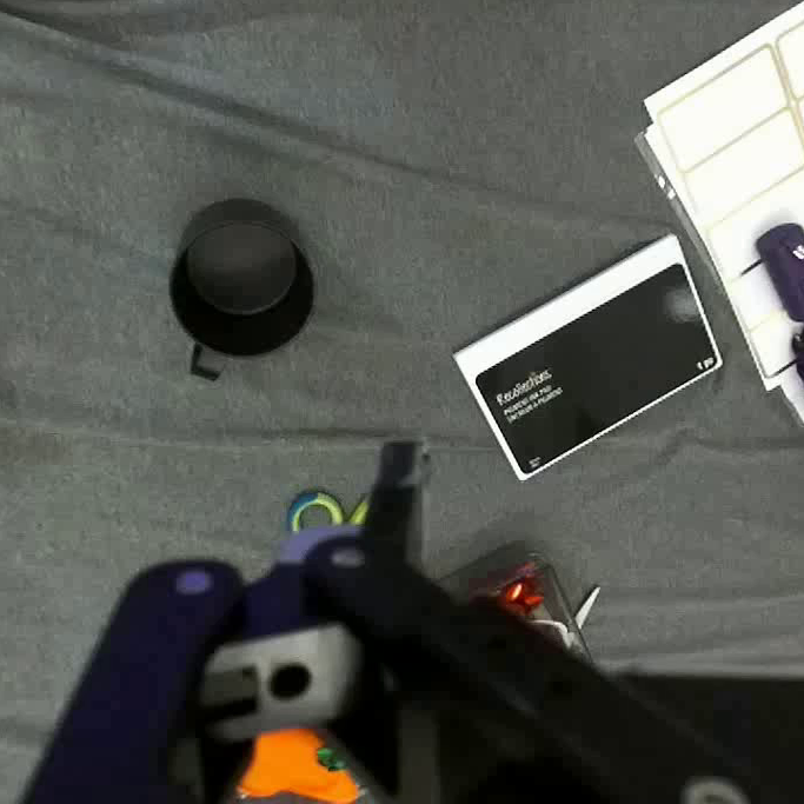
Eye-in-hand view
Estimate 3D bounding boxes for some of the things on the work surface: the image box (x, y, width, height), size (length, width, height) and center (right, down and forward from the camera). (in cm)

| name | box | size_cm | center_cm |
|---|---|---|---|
| black mug | [170, 199, 143, 181] | [11.4, 9.0, 3.7] | [-10.6, -7.3, 59.2] |

